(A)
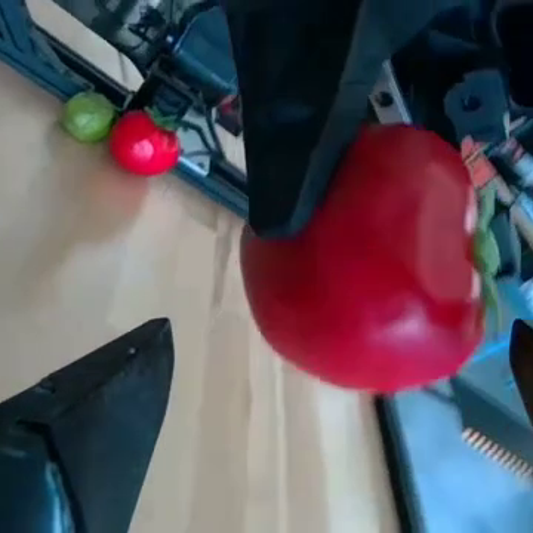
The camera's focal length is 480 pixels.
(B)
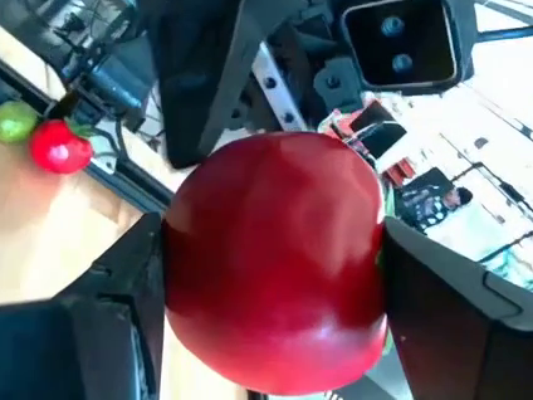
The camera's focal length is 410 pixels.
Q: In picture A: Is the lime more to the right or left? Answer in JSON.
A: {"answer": "left"}
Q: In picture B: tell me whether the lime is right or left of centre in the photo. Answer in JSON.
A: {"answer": "left"}
